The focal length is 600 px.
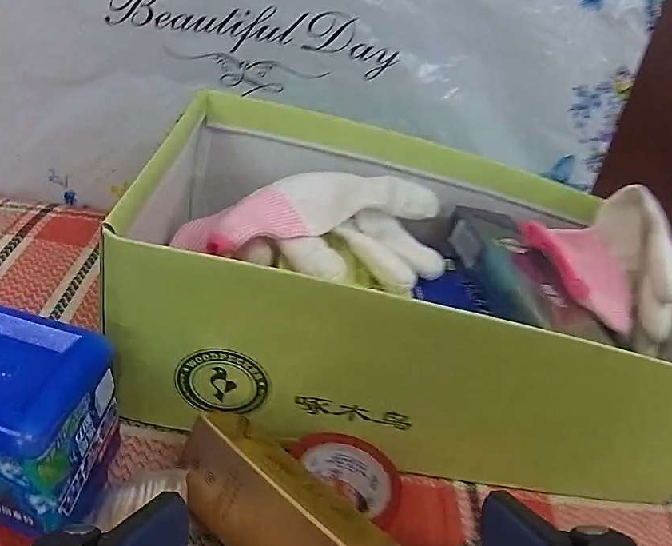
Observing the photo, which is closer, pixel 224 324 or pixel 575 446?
pixel 224 324

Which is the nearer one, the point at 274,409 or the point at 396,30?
the point at 274,409

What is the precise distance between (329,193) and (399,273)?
0.052m

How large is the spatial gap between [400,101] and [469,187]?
0.224ft

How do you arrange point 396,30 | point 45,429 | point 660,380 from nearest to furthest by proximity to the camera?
point 45,429 → point 660,380 → point 396,30

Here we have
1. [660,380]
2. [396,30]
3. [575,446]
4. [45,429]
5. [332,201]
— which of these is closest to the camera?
[45,429]

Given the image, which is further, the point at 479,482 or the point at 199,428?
the point at 479,482

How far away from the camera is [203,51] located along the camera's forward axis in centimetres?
33.1

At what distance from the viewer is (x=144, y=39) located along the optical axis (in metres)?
0.323

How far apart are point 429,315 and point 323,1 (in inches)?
8.48

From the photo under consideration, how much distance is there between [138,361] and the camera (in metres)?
0.207

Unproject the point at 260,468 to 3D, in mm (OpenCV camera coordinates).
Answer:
(-24, 61, 177)

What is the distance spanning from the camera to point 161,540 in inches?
4.20

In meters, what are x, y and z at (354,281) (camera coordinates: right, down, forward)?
(0.008, 0.004, 0.276)

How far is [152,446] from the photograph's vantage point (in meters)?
0.219

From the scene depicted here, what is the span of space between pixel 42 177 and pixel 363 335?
11.01 inches

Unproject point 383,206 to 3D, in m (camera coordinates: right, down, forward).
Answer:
(0.024, -0.034, 0.303)

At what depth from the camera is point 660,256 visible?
0.284 meters

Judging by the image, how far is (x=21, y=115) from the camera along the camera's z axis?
0.340 meters

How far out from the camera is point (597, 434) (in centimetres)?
22.5

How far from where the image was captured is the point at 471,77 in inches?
13.54

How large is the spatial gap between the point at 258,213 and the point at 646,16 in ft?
0.913

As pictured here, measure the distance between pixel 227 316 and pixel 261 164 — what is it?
0.154m
